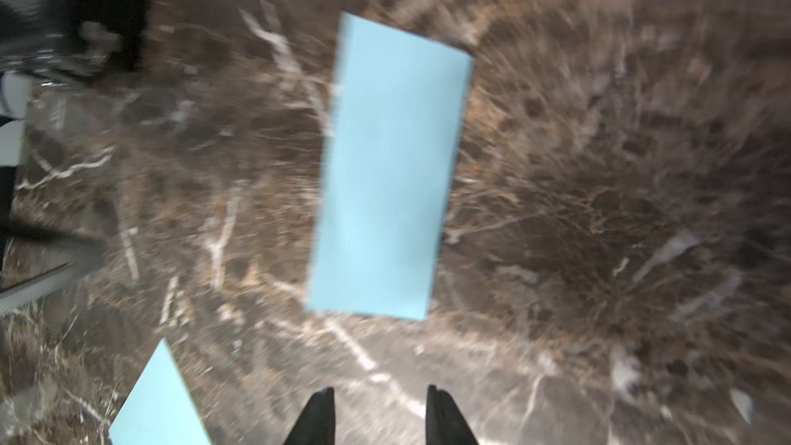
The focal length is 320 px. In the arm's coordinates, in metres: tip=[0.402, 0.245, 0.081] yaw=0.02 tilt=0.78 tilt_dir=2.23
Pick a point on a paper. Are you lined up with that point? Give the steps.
Paper: pixel (393, 164)
Where the gripper would land if it went straight down: (448, 352)
Gap right in the image ~ -0.019 m
Gap up in the image ~ 0.083 m
Image right, in the arm's axes = (cos(yaw), sin(yaw)) = (cos(0.02), sin(0.02)) = (1.000, 0.020)
Image up, in the arm's axes = (-sin(yaw), cos(yaw)) = (-0.020, 1.000)
Move = gap right * image right + gap up * image up = -0.019 * (1.000, 0.020) + 0.083 * (-0.020, 1.000) = (-0.021, 0.083) m
Target = tip + move = (0.402, 0.245) + (-0.021, 0.083) = (0.381, 0.328) m
Distance to move = sqrt((-0.021)**2 + 0.083**2) = 0.086 m
Lined up (within 0.02 m)? 0.086 >= 0.02, so no
